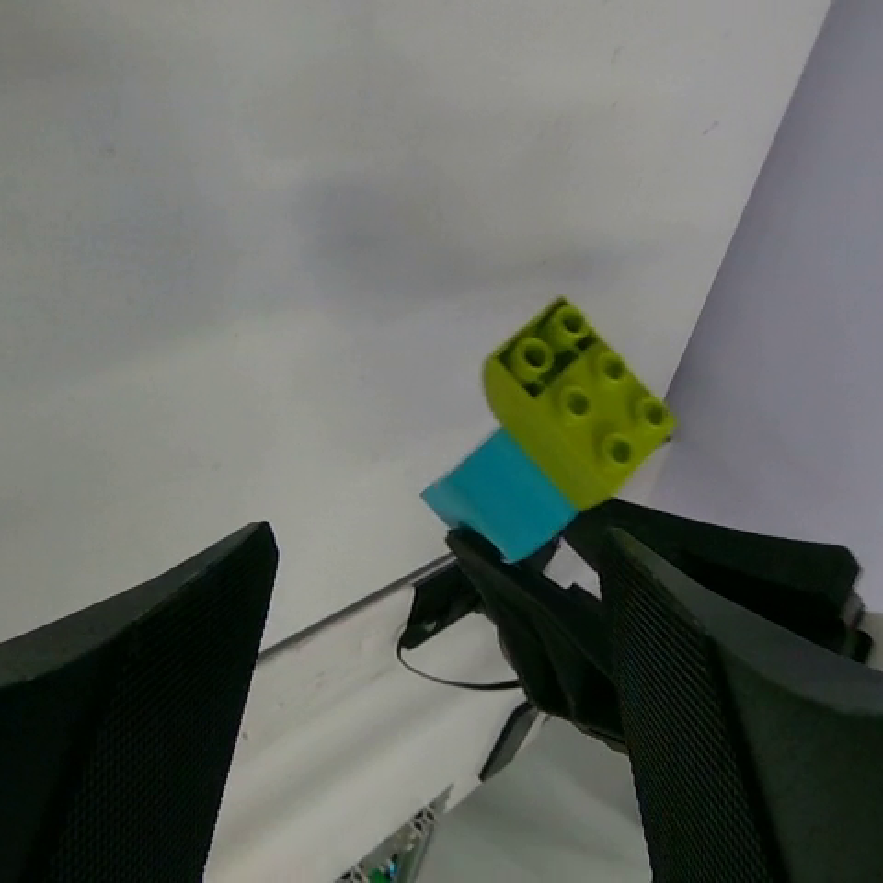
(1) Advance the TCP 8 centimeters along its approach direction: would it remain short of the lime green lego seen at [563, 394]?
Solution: No.
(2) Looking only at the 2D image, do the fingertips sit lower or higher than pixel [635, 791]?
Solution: Higher.
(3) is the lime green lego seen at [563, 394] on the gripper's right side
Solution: Yes.
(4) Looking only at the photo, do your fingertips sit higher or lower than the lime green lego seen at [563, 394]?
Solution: Lower.
